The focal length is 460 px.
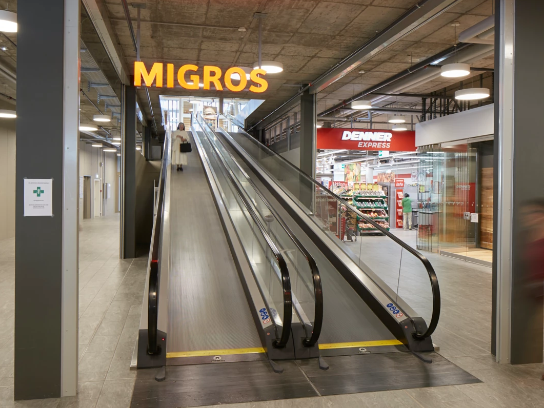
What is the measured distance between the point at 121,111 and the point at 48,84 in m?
7.81

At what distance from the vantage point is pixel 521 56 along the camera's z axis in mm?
4326

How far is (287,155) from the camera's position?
1485 centimetres

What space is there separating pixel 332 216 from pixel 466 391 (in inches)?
217

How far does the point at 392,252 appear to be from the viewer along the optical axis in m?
6.51

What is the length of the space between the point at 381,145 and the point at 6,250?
11324 millimetres

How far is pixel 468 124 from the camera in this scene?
10.8 meters

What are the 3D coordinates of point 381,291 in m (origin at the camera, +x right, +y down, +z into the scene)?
(1.36, 1.08, 5.64)

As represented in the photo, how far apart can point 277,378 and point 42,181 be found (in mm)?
2571

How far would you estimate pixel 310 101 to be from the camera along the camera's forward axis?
40.5 ft

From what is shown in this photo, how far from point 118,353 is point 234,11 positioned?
17.6ft

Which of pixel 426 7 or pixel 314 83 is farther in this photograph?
pixel 314 83

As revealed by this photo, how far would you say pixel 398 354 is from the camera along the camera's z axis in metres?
4.67

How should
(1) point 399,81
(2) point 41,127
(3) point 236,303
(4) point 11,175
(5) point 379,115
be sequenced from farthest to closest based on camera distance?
(5) point 379,115 → (4) point 11,175 → (1) point 399,81 → (3) point 236,303 → (2) point 41,127

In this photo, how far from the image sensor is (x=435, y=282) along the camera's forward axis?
472 centimetres

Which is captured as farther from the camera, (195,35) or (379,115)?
(379,115)

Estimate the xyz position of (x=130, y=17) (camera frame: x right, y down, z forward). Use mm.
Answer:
(-2262, -2990, 7381)

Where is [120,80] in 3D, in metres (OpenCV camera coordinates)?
(-3.63, -2.97, 11.07)

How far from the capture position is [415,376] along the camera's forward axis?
4104mm

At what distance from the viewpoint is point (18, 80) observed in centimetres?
365

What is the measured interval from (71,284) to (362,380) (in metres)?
2.59

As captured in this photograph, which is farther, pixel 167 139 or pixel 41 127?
pixel 167 139

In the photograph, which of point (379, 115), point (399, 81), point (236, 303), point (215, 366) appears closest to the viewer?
point (215, 366)
